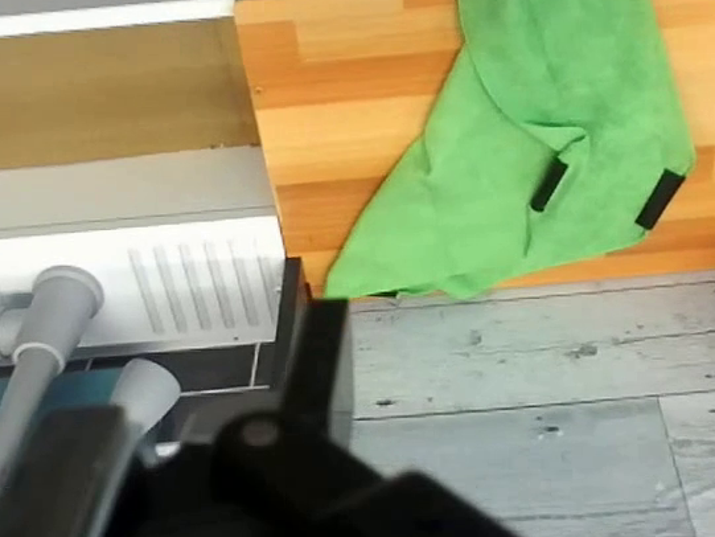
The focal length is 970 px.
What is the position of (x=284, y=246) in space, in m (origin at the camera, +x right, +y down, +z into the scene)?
(-0.051, -0.016, 0.707)

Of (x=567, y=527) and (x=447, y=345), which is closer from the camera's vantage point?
(x=567, y=527)

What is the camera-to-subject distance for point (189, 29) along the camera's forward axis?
27.75 inches

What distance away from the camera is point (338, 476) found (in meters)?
0.103

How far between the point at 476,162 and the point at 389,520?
1.832 feet

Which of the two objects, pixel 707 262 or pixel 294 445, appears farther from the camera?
pixel 707 262

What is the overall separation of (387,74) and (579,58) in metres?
0.122

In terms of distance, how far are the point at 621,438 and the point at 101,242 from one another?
383 millimetres

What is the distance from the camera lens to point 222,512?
0.373 ft

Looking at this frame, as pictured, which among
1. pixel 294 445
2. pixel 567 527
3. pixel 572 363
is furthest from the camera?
pixel 572 363

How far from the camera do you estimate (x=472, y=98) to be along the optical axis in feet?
2.010

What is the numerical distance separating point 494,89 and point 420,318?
18.4 cm

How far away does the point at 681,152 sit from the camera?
2.040 ft

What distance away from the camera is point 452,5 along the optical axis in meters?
0.589

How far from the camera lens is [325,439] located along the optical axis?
0.375 ft

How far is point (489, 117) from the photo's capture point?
618 mm

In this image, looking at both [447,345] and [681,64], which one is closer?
[681,64]

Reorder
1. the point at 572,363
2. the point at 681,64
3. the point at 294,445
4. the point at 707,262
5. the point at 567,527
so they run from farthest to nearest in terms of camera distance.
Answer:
the point at 707,262 → the point at 572,363 → the point at 681,64 → the point at 567,527 → the point at 294,445

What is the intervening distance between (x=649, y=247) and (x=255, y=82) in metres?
0.303

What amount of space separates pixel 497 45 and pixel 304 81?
12.6 centimetres

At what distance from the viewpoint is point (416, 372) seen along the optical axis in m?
0.664

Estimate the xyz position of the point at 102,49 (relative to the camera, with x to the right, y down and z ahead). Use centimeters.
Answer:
(-18.4, -16.0, 72.0)

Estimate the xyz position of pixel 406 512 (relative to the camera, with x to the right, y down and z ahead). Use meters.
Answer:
(0.005, 0.023, 0.093)
